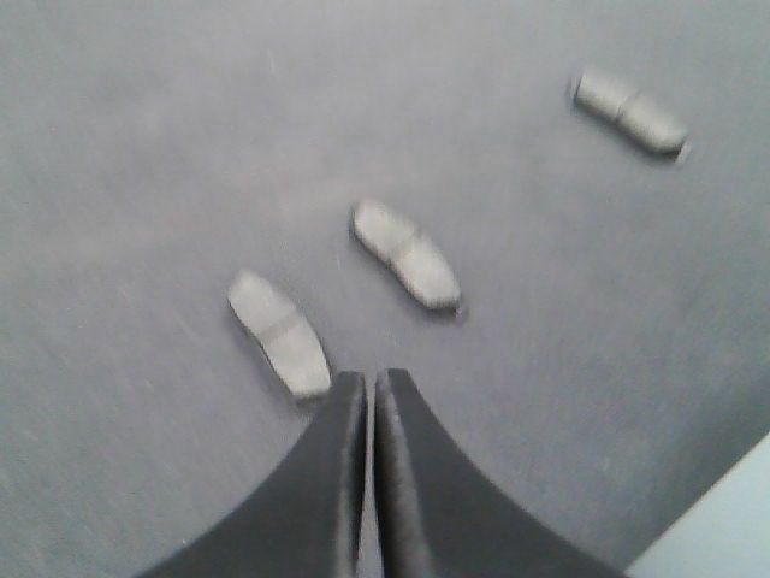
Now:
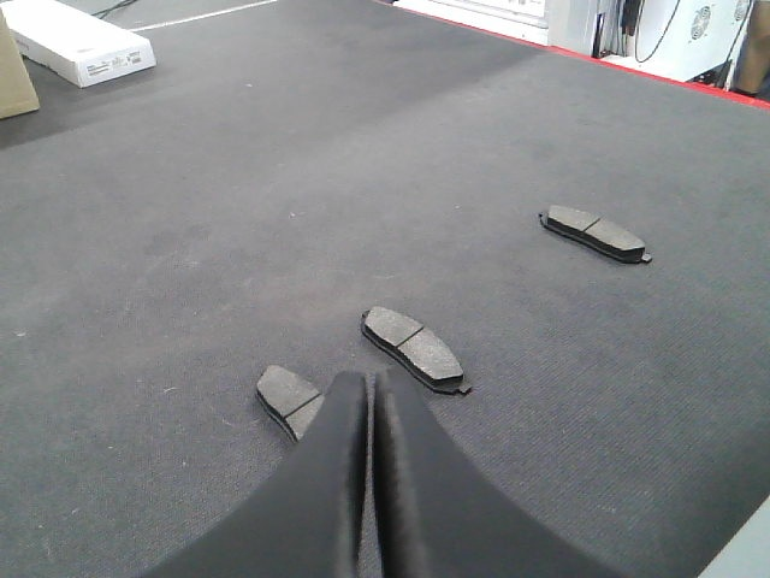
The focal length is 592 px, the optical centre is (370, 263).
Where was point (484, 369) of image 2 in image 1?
[484, 288]
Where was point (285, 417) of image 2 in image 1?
[259, 336]
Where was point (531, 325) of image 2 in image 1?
[542, 235]
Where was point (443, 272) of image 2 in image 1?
[447, 158]
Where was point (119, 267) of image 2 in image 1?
[64, 123]
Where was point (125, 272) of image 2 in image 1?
[71, 131]
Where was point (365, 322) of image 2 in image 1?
[354, 219]
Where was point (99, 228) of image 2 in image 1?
[36, 63]
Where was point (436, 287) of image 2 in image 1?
[438, 177]
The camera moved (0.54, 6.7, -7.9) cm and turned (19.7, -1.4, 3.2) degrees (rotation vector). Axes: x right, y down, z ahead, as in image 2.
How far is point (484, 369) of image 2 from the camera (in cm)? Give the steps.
Match in image 1: (484, 288)
Lens distortion: small
With the camera's turn undone = (484, 288) rotated by (-19.7, 1.4, -3.2) degrees = (516, 497)
Disparity in y = 497 - 369 = 128 px
Pixels from centre = 497 - 263 = 234 px
Depth = (focal length · move down - pixels from centre · move ahead) / disparity = (592 · 6.7 - 234 · (-7.9)) / 128 = (3966.4 - (-1848.6)) / 128 = 5815 / 128 = 45.4 cm
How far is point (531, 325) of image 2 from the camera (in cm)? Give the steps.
Match in image 1: (542, 235)
Lens distortion: small
With the camera's turn undone = (542, 235) rotated by (-19.7, 1.4, -3.2) degrees = (569, 434)
Disparity in y = 434 - 325 = 109 px
Pixels from centre = 434 - 263 = 171 px
Depth = (focal length · move down - pixels from centre · move ahead) / disparity = (592 · 6.7 - 171 · (-7.9)) / 109 = (3966.4 - (-1350.9)) / 109 = 5317.3 / 109 = 48.8 cm
